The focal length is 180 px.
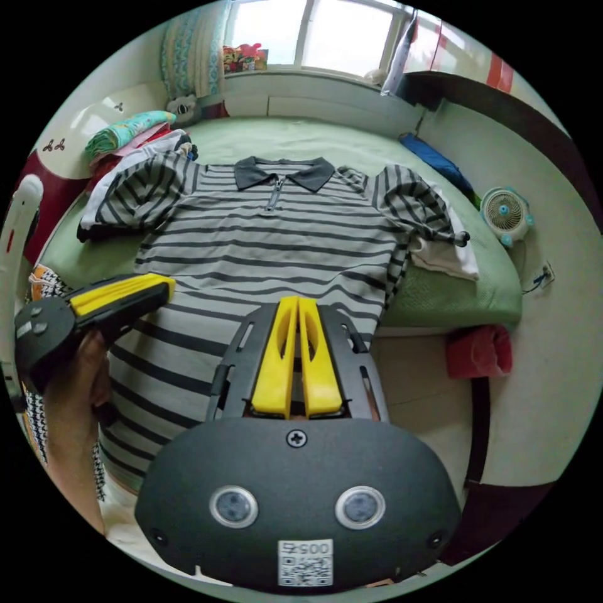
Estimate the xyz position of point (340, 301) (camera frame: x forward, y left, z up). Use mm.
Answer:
(192, -46, 5)

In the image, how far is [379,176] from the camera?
1.233 feet

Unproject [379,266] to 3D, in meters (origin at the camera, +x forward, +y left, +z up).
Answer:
(0.244, -0.120, 0.060)

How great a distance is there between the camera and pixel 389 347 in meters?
0.714

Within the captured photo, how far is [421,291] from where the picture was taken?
29.4 cm

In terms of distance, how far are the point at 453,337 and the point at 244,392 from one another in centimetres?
108.0

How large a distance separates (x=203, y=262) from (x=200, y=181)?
276 millimetres

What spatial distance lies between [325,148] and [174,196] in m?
0.549

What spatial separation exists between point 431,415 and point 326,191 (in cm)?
98.6

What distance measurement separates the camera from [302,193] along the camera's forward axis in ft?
1.136

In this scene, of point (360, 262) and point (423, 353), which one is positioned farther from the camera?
point (423, 353)

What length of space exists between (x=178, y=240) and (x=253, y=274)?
18.0cm

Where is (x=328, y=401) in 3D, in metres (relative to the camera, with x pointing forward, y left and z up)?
(0.061, -0.011, -0.036)

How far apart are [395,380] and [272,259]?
2.338 ft

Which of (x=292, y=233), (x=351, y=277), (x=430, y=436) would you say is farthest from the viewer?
(x=430, y=436)

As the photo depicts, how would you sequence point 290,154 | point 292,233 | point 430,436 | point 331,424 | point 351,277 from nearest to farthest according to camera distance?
point 331,424 < point 351,277 < point 292,233 < point 290,154 < point 430,436

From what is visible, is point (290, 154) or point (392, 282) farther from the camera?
point (290, 154)

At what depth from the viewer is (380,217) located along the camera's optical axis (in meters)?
0.300

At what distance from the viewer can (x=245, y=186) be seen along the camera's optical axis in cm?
34.6

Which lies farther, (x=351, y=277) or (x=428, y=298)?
(x=428, y=298)

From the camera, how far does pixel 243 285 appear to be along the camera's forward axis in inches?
9.68

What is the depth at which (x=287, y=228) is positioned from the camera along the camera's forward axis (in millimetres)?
292

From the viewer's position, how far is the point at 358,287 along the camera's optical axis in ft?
0.739
